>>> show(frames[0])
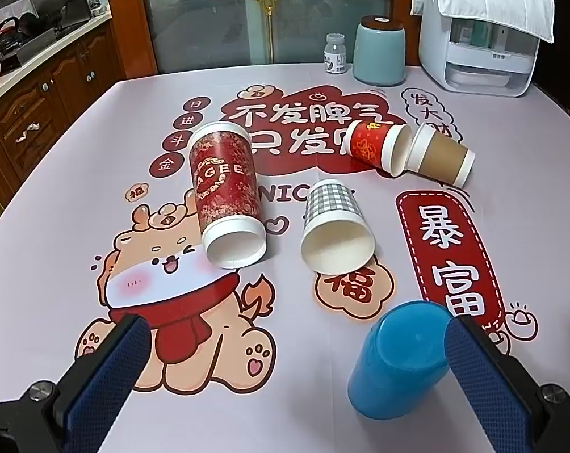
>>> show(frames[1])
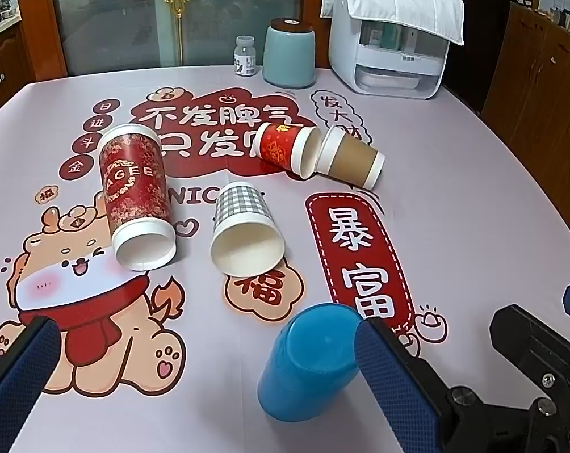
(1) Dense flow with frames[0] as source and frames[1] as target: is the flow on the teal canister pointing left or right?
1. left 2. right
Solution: 1
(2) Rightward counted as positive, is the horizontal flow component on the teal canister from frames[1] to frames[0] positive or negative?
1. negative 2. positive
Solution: 2
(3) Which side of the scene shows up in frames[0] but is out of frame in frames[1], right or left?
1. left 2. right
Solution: 1
